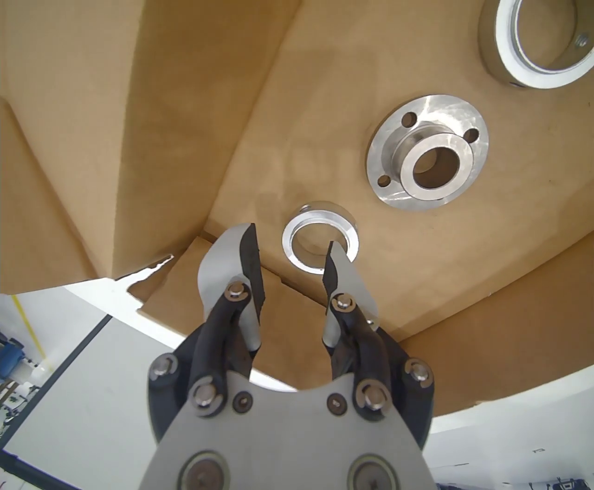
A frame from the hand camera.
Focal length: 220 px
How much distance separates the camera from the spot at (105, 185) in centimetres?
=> 9.2
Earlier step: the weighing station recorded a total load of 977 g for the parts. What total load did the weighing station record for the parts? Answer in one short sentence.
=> The weighing station recorded 977 g.
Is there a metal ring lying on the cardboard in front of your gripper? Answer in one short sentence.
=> Yes, a metal ring is lying there.
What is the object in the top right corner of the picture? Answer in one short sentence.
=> It is a silver metal ring, partly cut off by the edge of the picture.
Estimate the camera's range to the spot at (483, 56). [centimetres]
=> 8.4
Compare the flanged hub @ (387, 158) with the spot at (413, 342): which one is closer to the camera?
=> flanged hub @ (387, 158)
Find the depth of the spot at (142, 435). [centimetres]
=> 40.1
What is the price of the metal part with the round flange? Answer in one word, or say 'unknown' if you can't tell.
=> Unknown
